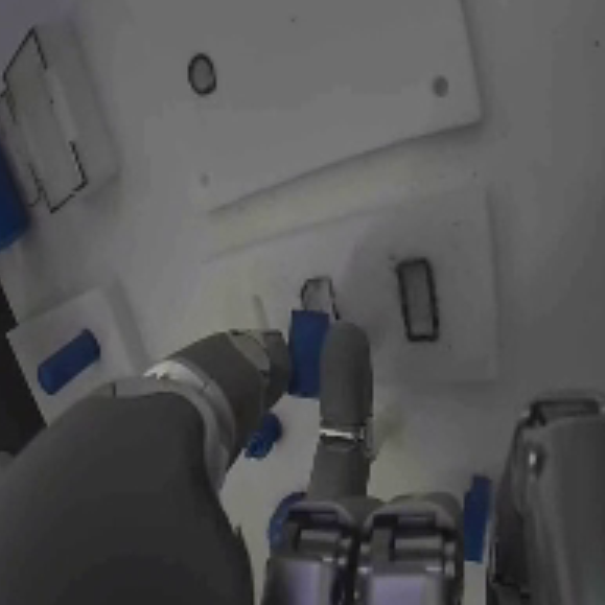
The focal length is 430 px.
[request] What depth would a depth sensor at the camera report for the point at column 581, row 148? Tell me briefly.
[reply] 11.1 centimeters from the camera.
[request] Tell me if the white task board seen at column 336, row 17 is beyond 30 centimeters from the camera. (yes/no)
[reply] no
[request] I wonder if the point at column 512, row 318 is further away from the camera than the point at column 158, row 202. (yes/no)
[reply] no
